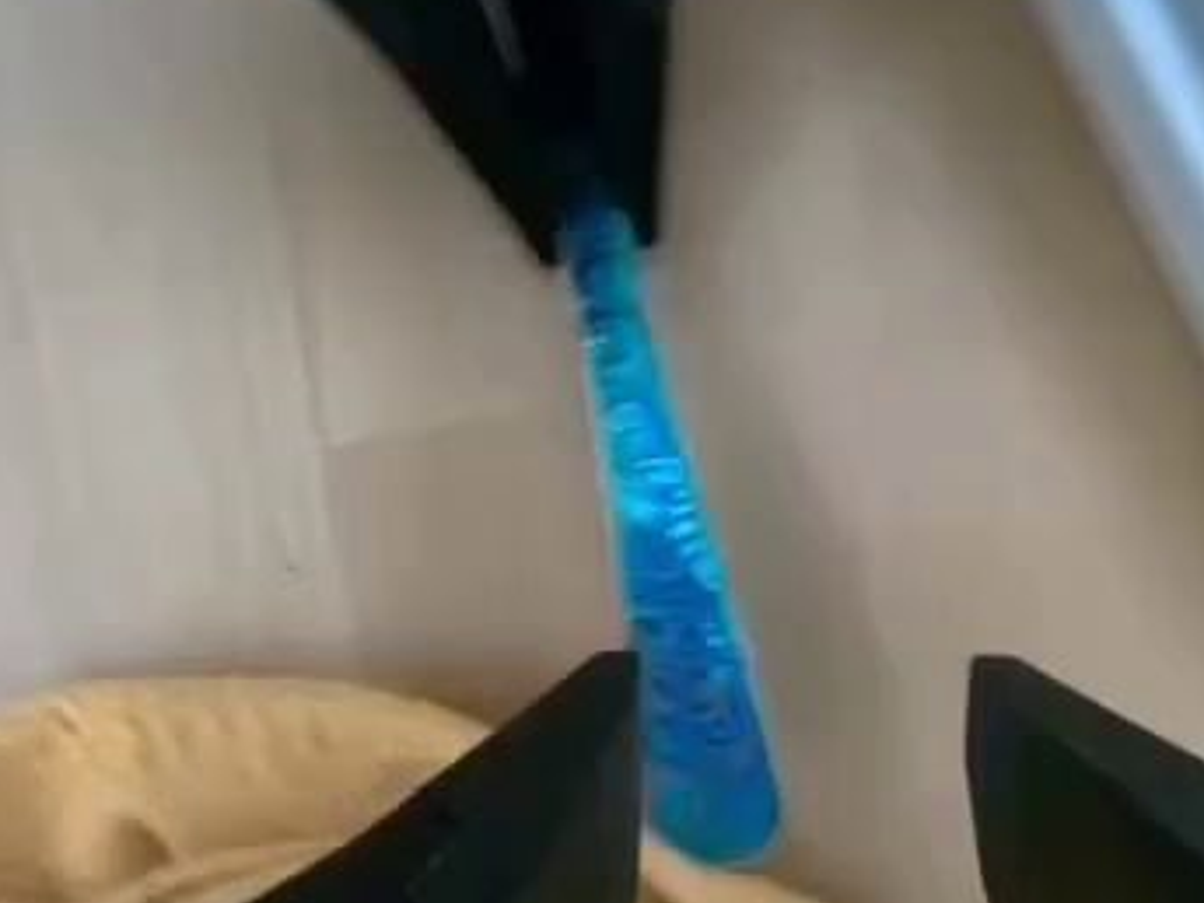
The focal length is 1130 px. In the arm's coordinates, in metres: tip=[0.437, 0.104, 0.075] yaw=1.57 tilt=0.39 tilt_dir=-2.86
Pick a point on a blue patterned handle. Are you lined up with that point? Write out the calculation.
Blue patterned handle: at (712, 775)
Spot straight below the gripper: (825, 646)
Gap right in the image: about -0.017 m
Gap up in the image: about -0.017 m
Image right, in the arm's axes = (cos(yaw), sin(yaw)) = (cos(1.57), sin(1.57)) = (0.001, 1.000)
Image up, in the arm's axes = (-sin(yaw), cos(yaw)) = (-1.000, 0.001)
Move = gap right * image right + gap up * image up = -0.017 * (0.001, 1.000) + (-0.017) * (-1.000, 0.001) = (0.017, -0.017) m
Target = tip + move = (0.437, 0.104) + (0.017, -0.017) = (0.454, 0.087) m
Distance to move = sqrt(0.017^2 + (-0.017)^2) = 0.024 m
Lined up (within 0.02 m)? 0.024 >= 0.02, so no
